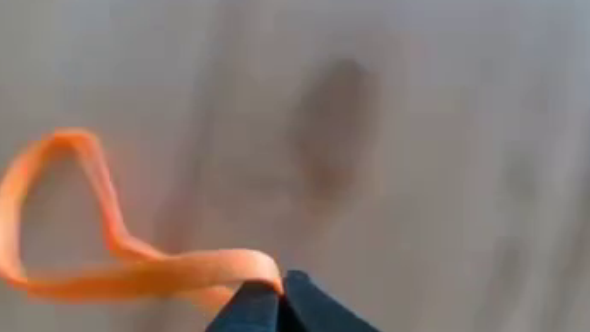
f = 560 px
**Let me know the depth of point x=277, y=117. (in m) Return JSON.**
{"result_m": 0.126}

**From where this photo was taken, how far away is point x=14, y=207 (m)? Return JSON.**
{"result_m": 0.114}

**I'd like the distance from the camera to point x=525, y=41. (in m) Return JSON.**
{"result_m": 0.138}

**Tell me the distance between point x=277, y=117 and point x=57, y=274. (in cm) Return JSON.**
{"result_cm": 6.0}

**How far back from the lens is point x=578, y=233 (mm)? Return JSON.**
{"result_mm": 141}

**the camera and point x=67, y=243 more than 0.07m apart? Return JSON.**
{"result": true}

